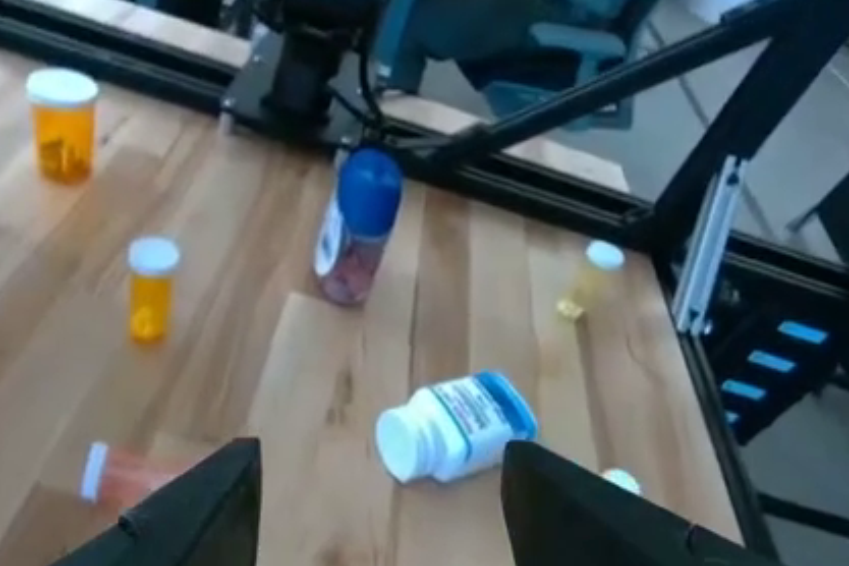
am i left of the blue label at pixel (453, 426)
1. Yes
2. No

1

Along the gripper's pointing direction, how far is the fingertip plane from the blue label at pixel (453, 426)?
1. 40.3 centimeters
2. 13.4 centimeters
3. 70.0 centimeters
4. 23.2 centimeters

4

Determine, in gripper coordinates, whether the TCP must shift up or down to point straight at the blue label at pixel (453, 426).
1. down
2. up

1

